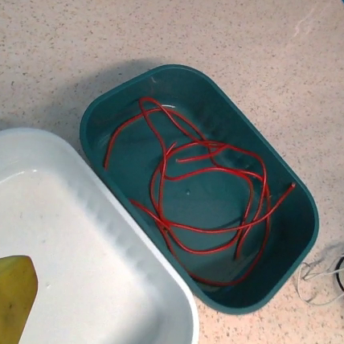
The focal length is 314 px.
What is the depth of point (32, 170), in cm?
31.0
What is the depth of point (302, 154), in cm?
43.4
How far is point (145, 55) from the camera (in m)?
0.421
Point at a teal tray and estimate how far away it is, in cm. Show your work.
Location: (306, 209)
Endpoints: (122, 83), (285, 282)
Span in pixels = √((285 - 122)² + (282 - 83)²) = 257 px
Real span ≈ 24.5 cm
Depth = focal length · real span / span in pixels = 314 · 24.5 / 257 = 29.9 cm
